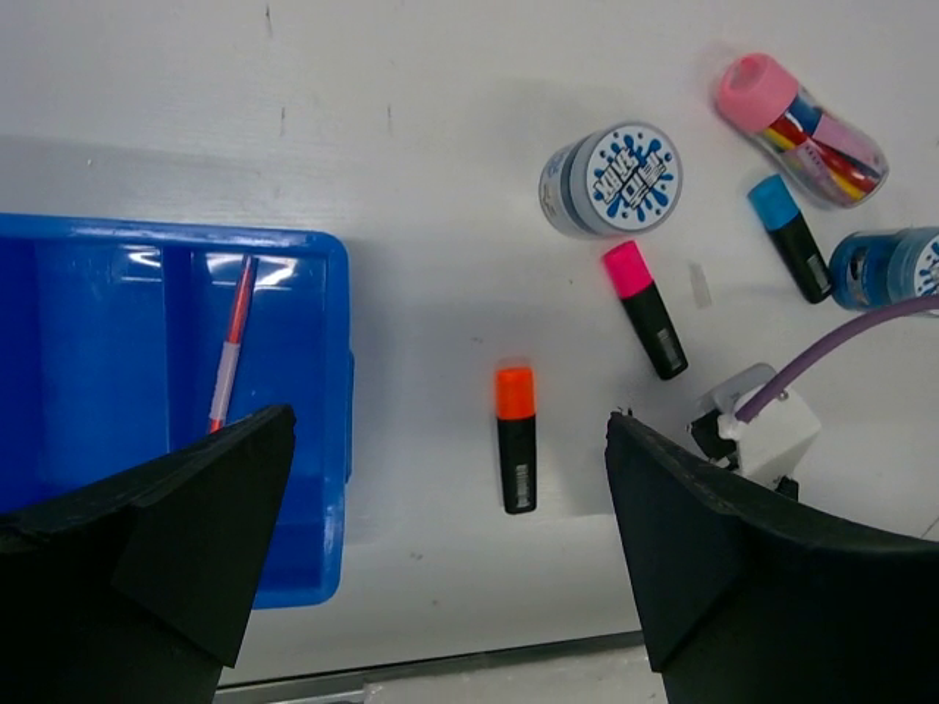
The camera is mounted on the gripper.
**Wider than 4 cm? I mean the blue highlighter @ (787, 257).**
no

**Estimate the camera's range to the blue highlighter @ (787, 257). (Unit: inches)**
17.0 in from the camera.

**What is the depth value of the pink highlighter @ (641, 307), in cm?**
Estimated at 40.4 cm.

